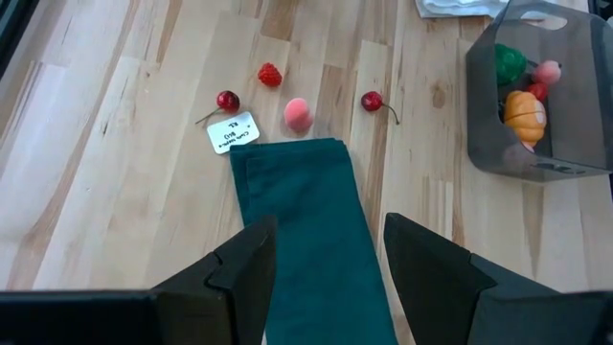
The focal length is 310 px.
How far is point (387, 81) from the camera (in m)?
0.389
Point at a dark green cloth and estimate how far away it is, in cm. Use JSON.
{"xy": [294, 181], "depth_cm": 32.4}
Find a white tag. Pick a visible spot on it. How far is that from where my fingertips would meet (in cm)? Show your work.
Where the fingertips would meet: pixel (337, 229), depth: about 11.0 cm
White tag: pixel (235, 130), depth: about 33.5 cm
Forward = object depth - fingertip depth = 33.5 - 11.0 = 22.5 cm
Right of the fingertips: about -8.9 cm
Down from the fingertips: about -6.7 cm
Total distance = sqrt(forward^2 + right^2 + down^2) = sqrt(22.5^2 + (-8.9)^2 + (-6.7)^2) = 25.1 cm
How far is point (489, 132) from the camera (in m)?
0.344
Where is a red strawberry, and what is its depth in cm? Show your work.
Pixel: (269, 76)
Edges: (261, 68), (278, 84)
Span in pixels = sqrt((278 - 261)^2 + (84 - 68)^2) = 23 px
True span: about 2.6 cm
Distance from the camera = focal length * true span / span in pixels = 310 * 2.6 / 23 = 35.0 cm
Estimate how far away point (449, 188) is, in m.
0.367
